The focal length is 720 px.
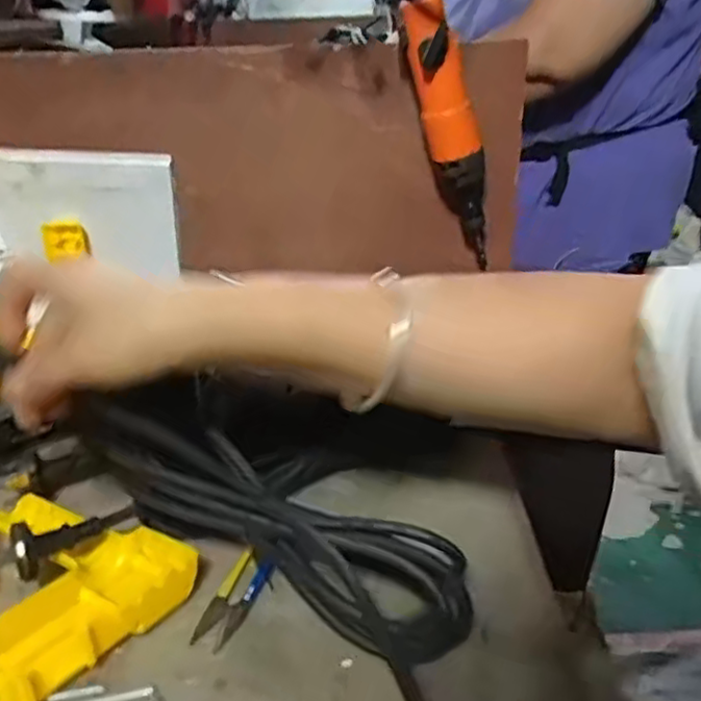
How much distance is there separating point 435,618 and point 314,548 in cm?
7.4

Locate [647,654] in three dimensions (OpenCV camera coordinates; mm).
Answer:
(552, 565, 1333)

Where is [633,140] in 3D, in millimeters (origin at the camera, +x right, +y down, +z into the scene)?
(432, -321, 1096)

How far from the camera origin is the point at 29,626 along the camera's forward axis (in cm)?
39.1

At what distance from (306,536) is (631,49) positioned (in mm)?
944

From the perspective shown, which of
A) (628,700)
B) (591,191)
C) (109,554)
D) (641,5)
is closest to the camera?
(109,554)

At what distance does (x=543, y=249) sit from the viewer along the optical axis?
1.185 metres

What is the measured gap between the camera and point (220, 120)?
0.578 m

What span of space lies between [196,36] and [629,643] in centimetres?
151.8

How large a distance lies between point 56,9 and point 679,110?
971 millimetres

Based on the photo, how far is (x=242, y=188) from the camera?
606mm

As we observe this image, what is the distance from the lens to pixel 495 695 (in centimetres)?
35.5

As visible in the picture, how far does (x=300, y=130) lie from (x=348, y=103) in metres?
0.046

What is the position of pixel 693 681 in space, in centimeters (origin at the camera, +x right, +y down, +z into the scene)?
(62.2, 60.1, 129.9)

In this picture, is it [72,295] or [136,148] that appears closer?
[72,295]

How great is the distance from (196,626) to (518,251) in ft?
2.992

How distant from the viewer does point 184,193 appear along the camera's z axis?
595 millimetres

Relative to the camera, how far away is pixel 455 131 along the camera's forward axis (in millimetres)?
562

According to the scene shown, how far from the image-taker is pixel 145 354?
361mm

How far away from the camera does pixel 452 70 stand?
520mm

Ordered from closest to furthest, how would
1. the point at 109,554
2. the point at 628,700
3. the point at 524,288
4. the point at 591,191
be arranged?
1. the point at 524,288
2. the point at 109,554
3. the point at 591,191
4. the point at 628,700

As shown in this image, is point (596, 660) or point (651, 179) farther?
point (596, 660)

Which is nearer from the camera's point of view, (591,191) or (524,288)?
(524,288)
